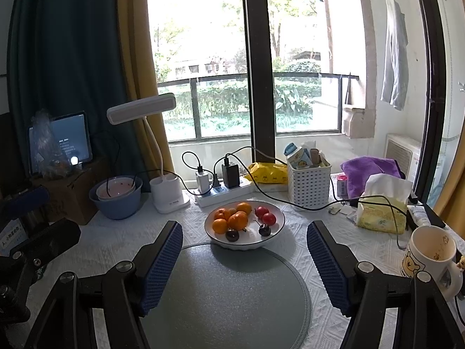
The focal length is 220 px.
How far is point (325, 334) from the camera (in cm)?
22.2
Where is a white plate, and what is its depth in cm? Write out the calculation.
Position in the image: (252, 234)
Edges: (204, 225), (283, 225)
Span in the image = 283 − 204 = 79 px
Actual span ≈ 17.5 cm
Depth = focal length × actual span ÷ span in the image = 220 × 17.5 ÷ 79 = 48.7 cm
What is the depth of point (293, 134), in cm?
220.8
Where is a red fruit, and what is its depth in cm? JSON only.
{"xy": [268, 218], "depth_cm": 47.1}
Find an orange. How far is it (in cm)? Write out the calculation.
Position in the image: (238, 221)
Edges: (229, 227), (247, 215)
Span in the image = √((247 − 229)² + (227 − 215)²) = 22 px
Actual span ≈ 4.6 cm
Depth = focal length × actual span ÷ span in the image = 220 × 4.6 ÷ 22 = 46.0 cm
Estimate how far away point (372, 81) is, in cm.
183.5
